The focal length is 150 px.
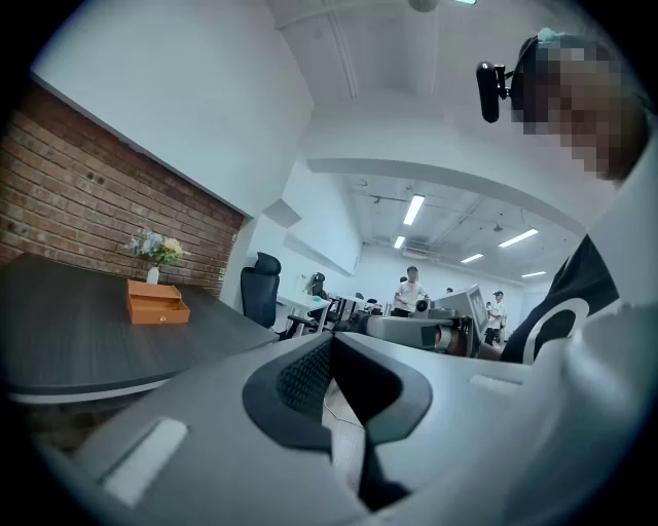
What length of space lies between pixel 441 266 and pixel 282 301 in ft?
17.62

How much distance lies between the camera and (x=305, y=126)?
57.28 inches

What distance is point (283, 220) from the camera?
143.5cm

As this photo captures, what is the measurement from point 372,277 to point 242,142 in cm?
497.0

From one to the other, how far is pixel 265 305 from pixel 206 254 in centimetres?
63.7

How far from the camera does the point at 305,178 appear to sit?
1.42 metres

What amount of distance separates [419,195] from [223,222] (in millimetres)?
2855

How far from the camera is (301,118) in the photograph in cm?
133.1

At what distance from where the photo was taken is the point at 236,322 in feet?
2.31

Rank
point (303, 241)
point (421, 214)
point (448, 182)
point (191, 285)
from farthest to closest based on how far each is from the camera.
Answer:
point (421, 214) → point (303, 241) → point (448, 182) → point (191, 285)

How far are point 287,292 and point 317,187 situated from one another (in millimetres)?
1494

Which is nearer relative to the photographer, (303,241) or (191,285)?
(191,285)

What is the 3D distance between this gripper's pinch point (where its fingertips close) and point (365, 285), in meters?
5.26

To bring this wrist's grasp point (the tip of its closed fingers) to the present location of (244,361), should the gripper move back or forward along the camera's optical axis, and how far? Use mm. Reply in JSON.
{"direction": "back", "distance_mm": 46}

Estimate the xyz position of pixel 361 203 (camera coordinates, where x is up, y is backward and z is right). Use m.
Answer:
(1.396, -3.613, 0.729)

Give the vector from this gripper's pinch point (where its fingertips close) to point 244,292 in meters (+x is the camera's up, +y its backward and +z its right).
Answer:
(-0.169, -0.896, -0.627)

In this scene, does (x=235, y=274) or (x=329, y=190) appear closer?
(x=235, y=274)

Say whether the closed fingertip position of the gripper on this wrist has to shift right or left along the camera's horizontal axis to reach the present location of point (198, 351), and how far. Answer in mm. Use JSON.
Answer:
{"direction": "left", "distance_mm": 447}

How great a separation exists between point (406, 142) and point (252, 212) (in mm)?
1449

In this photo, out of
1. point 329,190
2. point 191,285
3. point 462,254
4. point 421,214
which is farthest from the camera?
point 462,254

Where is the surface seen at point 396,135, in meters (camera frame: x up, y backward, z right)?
(1.137, -1.108, 0.583)

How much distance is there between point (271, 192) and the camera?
1199 mm

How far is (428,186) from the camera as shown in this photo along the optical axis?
8.062 feet

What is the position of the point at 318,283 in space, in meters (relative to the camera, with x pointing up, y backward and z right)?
(-0.430, -2.993, -0.258)

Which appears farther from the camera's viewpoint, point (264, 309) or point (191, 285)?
point (264, 309)

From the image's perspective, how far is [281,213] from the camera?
1.33m

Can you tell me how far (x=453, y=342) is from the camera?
0.456ft
